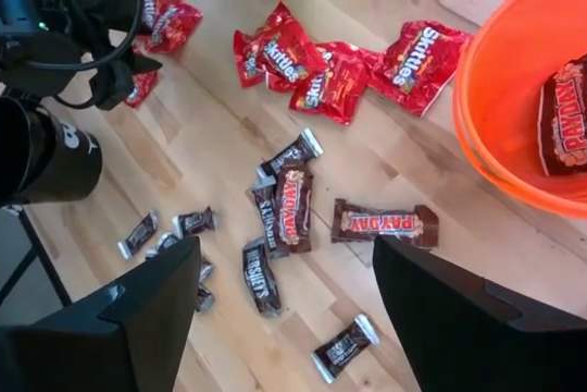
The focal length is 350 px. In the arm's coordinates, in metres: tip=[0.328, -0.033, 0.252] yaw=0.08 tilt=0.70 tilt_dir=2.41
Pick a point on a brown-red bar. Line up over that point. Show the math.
Brown-red bar: at (567, 113)
Going straight down, the gripper lands at: (411, 243)
Error right in the picture ≈ 0.117 m
Error up in the picture ≈ 0.096 m
Picture right, in the arm's axes = (cos(yaw), sin(yaw)) = (cos(0.08), sin(0.08)) = (0.997, 0.080)
Picture up, in the arm's axes = (-sin(yaw), cos(yaw)) = (-0.080, 0.997)
Move = error right × picture right + error up × picture up = 0.117 × (0.997, 0.080) + 0.096 × (-0.080, 0.997) = (0.109, 0.105) m
Target = tip + move = (0.328, -0.033) + (0.109, 0.105) = (0.437, 0.072) m
Distance to move = √(0.109² + 0.105²) = 0.151 m
Already lined up (within 0.02 m)? 0.151 ≥ 0.02, so no
